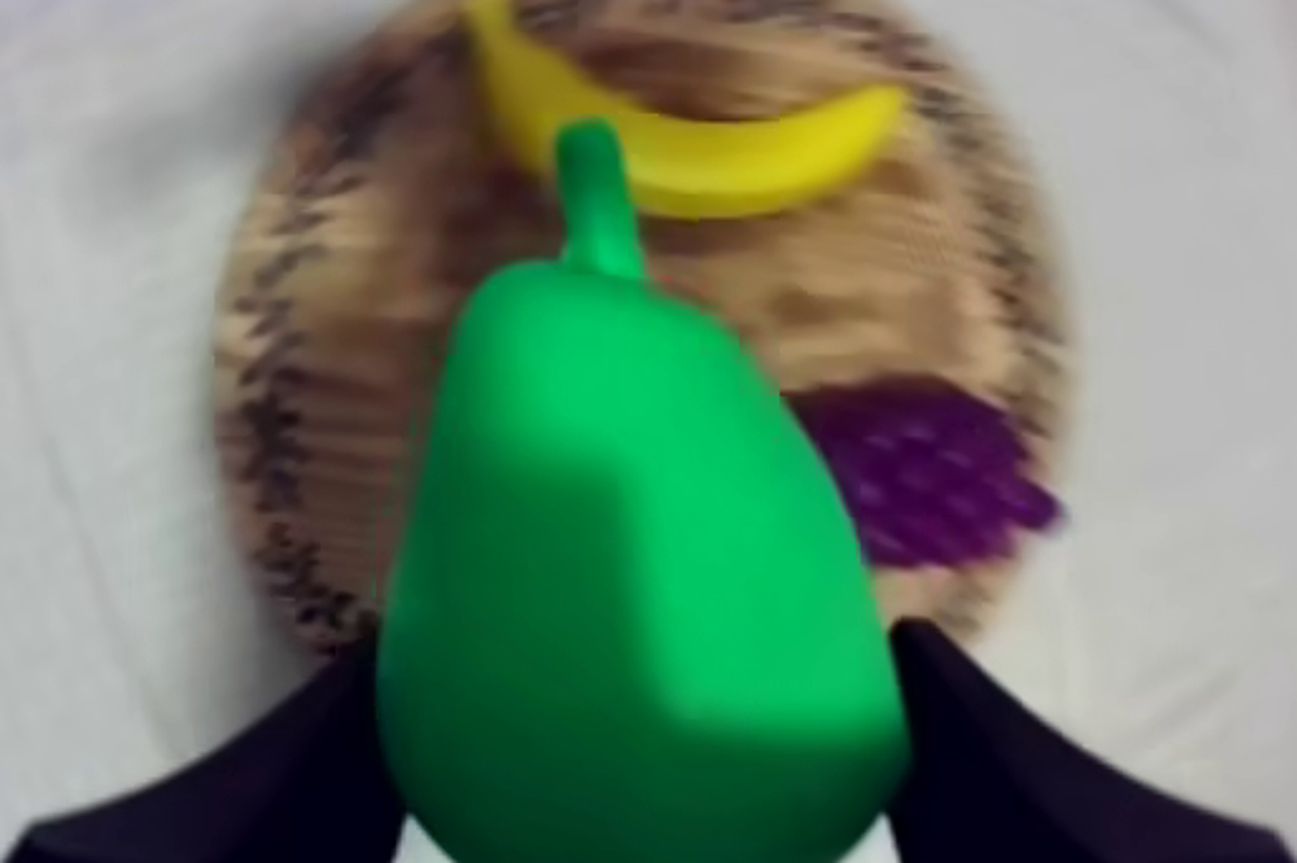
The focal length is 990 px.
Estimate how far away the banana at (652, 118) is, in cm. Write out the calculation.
Real size: about 12.3 cm
Edges: (480, 72), (856, 174)
Apparent size = sqrt((856 - 480)^2 + (174 - 72)^2) = 390 px
Distance = focal length * real size / apparent size = 990 * 12.3 / 390 = 31.2 cm
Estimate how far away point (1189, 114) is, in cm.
37.6
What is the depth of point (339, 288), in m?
0.294
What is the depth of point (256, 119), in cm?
28.2
